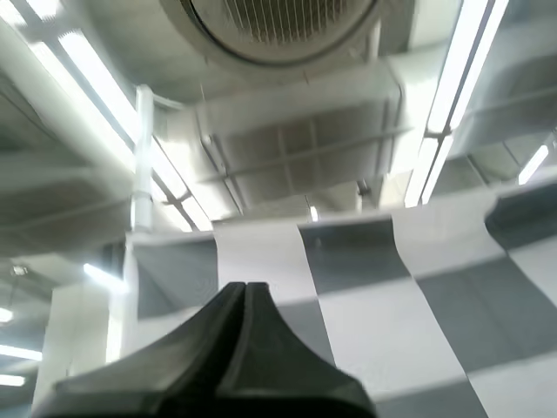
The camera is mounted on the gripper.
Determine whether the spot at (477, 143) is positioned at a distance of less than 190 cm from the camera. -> No.
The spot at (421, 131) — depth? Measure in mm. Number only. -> 2269
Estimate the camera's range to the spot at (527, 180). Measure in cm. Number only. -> 51.2
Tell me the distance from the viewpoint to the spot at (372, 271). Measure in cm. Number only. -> 52.5
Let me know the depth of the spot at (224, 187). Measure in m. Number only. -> 2.312
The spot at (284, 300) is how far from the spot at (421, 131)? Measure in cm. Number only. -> 209.5
